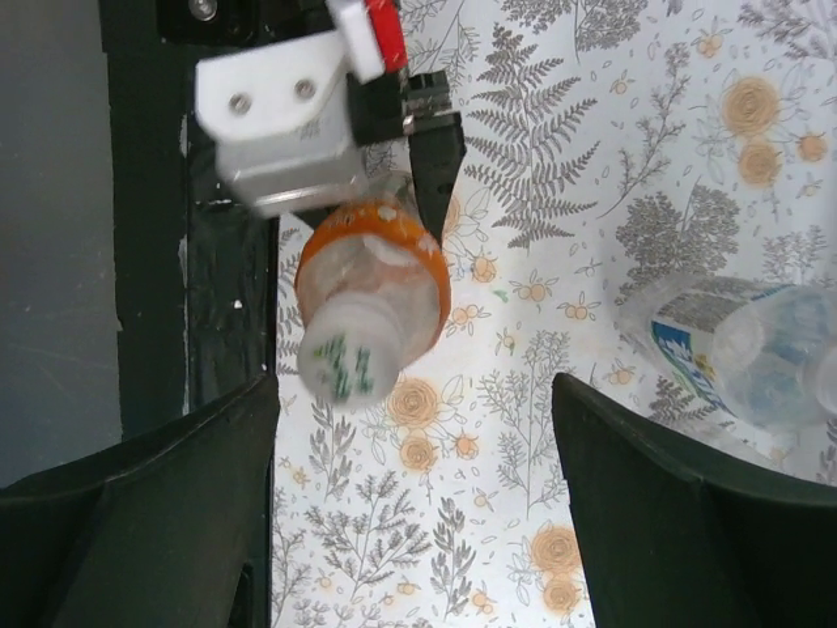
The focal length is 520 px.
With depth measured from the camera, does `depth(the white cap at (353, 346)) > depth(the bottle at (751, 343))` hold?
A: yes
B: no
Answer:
B
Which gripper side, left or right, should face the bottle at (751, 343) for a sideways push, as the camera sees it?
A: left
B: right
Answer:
B
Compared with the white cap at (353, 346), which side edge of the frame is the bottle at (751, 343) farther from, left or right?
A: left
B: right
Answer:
A
